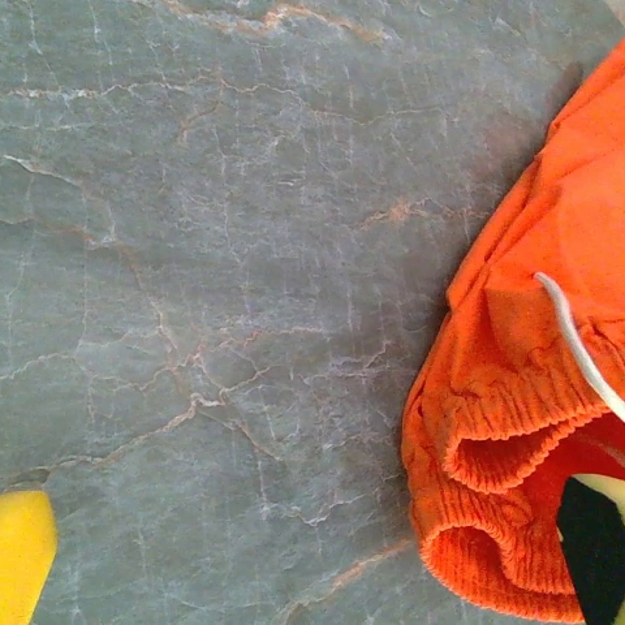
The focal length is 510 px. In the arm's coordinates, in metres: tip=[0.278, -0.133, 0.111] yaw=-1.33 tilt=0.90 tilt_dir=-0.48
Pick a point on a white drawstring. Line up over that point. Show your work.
White drawstring: pixel (617, 404)
Spot straight below the gripper: (115, 461)
Offset right in the image: about 0.137 m
Offset up in the image: about 0.017 m
Image right, in the arm's axes = (cos(yaw), sin(yaw)) = (cos(-1.33), sin(-1.33)) = (0.238, -0.971)
Image up, in the arm's axes = (-sin(yaw), cos(yaw)) = (0.971, 0.238)
Move = offset right * image right + offset up * image up = 0.137 * (0.238, -0.971) + 0.017 * (0.971, 0.238) = (0.049, -0.129) m
New position = tip + move = (0.278, -0.133) + (0.049, -0.129) = (0.327, -0.262) m
Length of the move = sqrt(0.049^2 + (-0.129)^2) = 0.138 m
Lined up before the move (within 0.02 m)? 0.138 >= 0.02, so no
